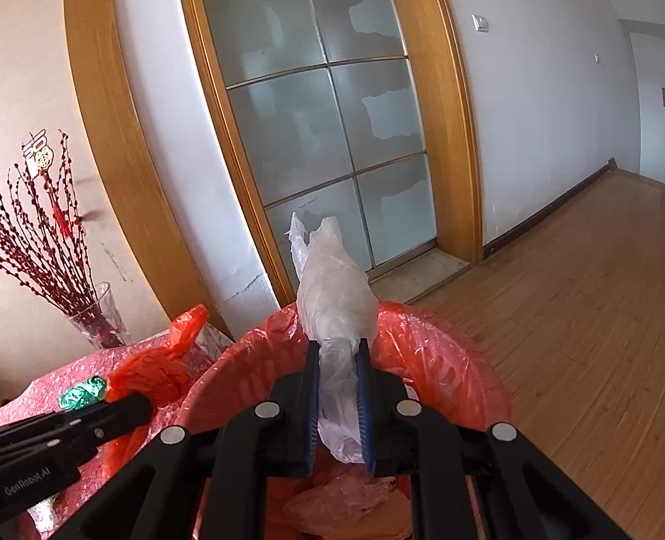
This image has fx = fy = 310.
Q: Pixel x=382, y=238 nearer to the lens than pixel x=134, y=220? Write 1 for yes and 0 for no.
A: 0
Q: please estimate depth for pixel x=352, y=105
Answer in inches.
A: 48.1 in
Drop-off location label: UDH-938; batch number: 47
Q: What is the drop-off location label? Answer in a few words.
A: UDH-938
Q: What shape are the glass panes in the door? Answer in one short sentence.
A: The glass panes are rectangular.
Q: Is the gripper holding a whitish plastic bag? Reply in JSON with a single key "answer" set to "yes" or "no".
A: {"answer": "yes"}
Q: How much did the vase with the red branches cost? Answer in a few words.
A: Can't tell from the photo.
Q: I want the one farther from the camera, the red-lined bin seen at x=440, y=347 or pixel x=543, y=293.
A: pixel x=543, y=293
Q: how far away is the red-lined bin seen at x=440, y=347 from pixel x=230, y=471
Answer in inches.
A: 9.7 in
